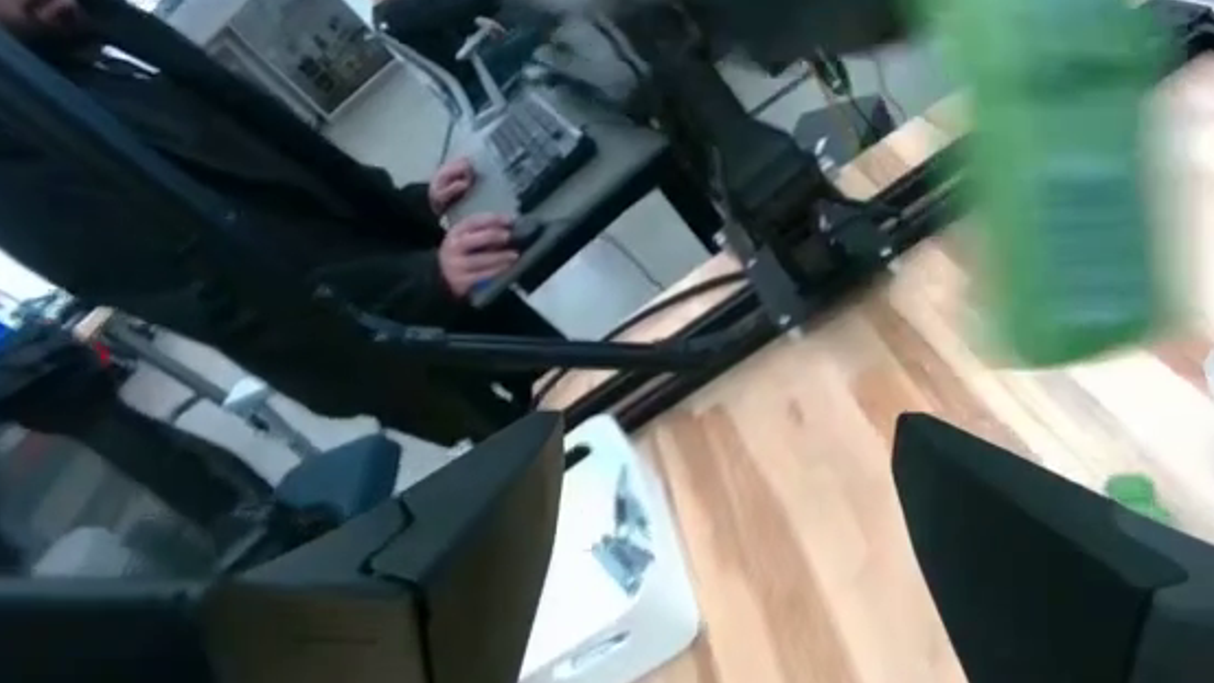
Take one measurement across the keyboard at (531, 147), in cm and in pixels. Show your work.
Real span ≈ 14.1 cm
Opposite edges: (502, 174), (564, 118)
Span in pixels = sqrt((564 - 502)^2 + (174 - 118)^2) = 84 px
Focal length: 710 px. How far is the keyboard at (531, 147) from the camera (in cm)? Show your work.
Distance = focal length * real span / span in pixels = 710 * 14.1 / 84 = 119.2 cm
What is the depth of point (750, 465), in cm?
59.3
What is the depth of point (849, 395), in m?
0.580
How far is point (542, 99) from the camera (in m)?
1.333
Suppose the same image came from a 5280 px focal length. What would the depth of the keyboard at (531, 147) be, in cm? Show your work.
Distance = focal length * real span / span in pixels = 5280 * 14.1 / 84 = 886.3 cm
